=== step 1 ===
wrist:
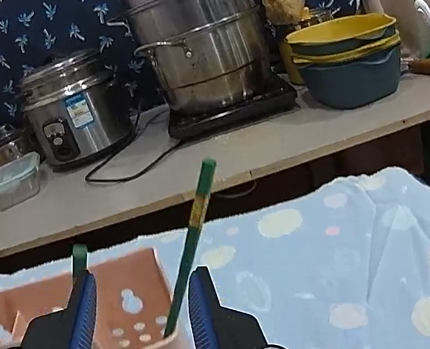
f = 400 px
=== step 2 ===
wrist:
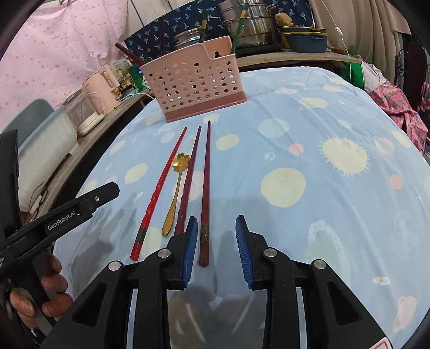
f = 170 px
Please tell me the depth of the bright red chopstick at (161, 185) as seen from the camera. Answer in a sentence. From the lens, the bright red chopstick at (161, 185) is about 21 cm away.
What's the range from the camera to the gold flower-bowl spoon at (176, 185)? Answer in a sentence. The distance from the camera to the gold flower-bowl spoon at (176, 185) comes out to 20 cm.
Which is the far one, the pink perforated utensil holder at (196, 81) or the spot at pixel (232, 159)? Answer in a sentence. Out of the pink perforated utensil holder at (196, 81) and the spot at pixel (232, 159), the one further from the camera is the pink perforated utensil holder at (196, 81).
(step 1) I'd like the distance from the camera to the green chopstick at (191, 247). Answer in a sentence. The green chopstick at (191, 247) is at a depth of 23 cm.
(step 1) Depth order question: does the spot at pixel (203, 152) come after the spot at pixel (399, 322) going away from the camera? yes
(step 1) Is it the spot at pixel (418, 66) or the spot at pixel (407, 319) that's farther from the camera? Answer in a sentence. Between the spot at pixel (418, 66) and the spot at pixel (407, 319), the one lying at greater depth is the spot at pixel (418, 66).
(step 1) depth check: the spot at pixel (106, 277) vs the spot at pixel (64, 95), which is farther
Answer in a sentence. In terms of distance to the camera, between the spot at pixel (106, 277) and the spot at pixel (64, 95) the larger belongs to the spot at pixel (64, 95).
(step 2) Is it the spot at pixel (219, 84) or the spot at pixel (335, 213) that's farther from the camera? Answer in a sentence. Of the spot at pixel (219, 84) and the spot at pixel (335, 213), the camera is farther from the spot at pixel (219, 84).
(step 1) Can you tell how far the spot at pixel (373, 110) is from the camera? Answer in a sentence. The spot at pixel (373, 110) has a depth from the camera of 70 cm.
